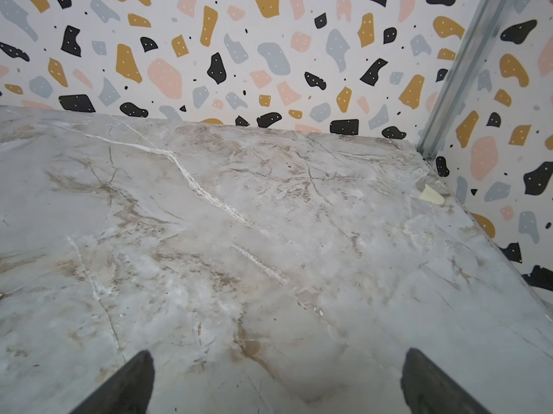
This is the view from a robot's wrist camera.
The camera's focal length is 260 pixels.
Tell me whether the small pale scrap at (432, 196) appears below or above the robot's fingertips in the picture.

above

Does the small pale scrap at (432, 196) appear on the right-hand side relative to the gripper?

yes

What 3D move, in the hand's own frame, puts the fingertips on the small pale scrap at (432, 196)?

right by 21.7 cm / down by 5.1 cm / forward by 26.7 cm

